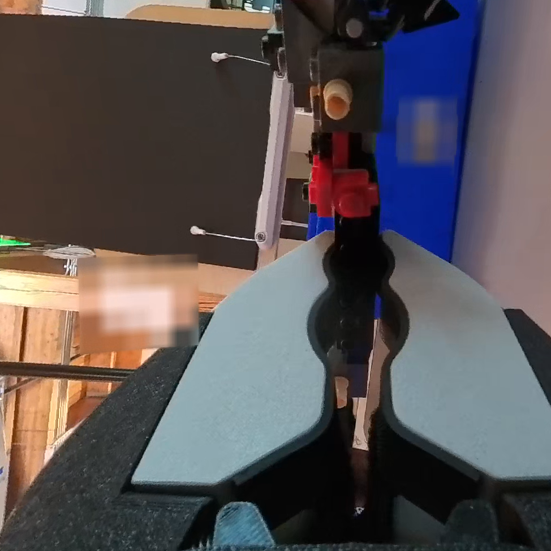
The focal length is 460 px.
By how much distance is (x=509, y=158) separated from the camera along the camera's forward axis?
24.1 cm

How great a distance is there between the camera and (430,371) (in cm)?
7.7

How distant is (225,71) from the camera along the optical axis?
55.9cm

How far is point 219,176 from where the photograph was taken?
568mm

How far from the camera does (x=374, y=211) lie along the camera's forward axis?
0.351 ft

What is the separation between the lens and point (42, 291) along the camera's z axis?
2.90 m

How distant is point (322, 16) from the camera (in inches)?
3.52

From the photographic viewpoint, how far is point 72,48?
62.5cm
